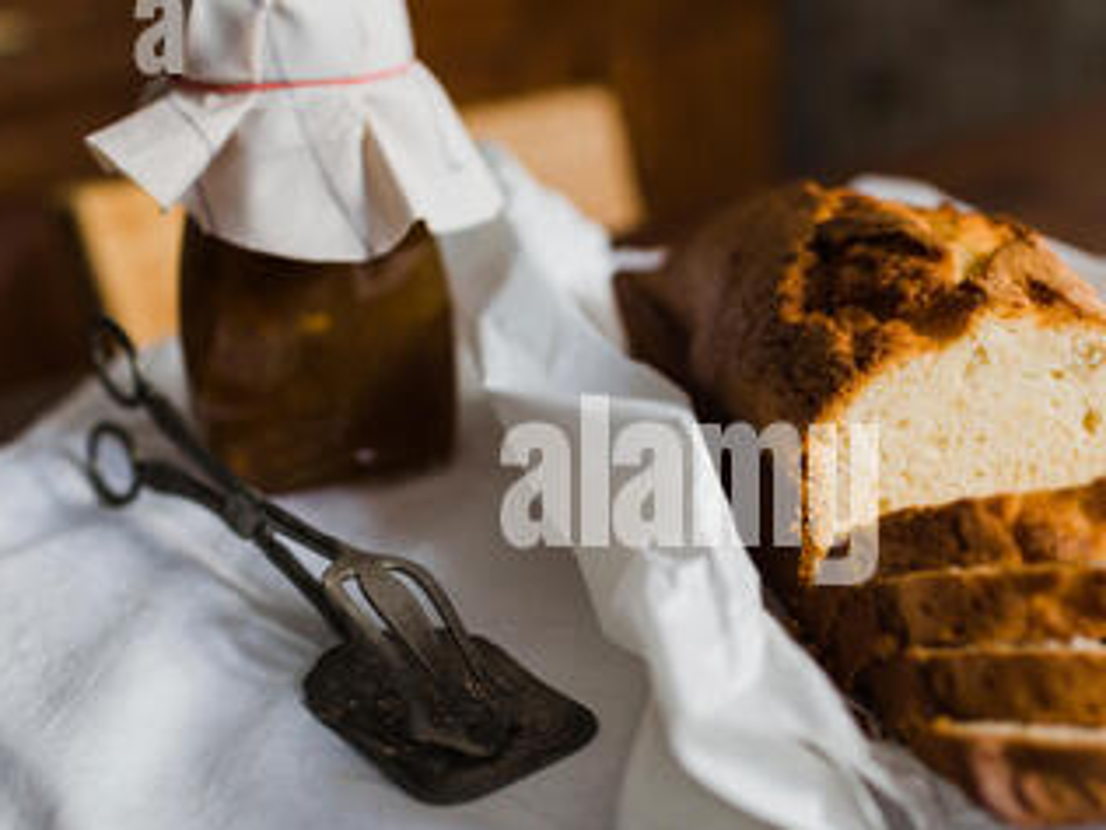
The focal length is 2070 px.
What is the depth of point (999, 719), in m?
0.48
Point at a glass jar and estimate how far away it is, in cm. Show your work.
Pixel: (320, 362)
Opposite edges: (183, 330), (453, 390)
Size in the image = sqrt((453 - 183)^2 + (390 - 330)^2) = 277 px
Physical size ≈ 8.1 cm
Depth = focal length * physical size / size in the image = 2070 * 8.1 / 277 = 60.5 cm
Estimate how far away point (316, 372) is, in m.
0.60
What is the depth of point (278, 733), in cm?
51.2
